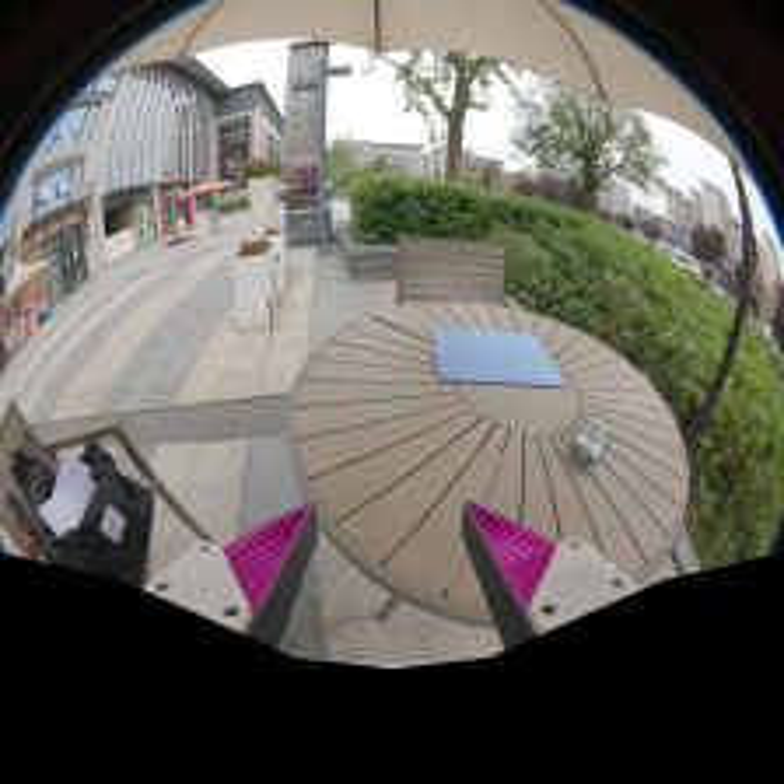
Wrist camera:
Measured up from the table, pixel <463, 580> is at 0 cm.
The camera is 28 cm above the table.
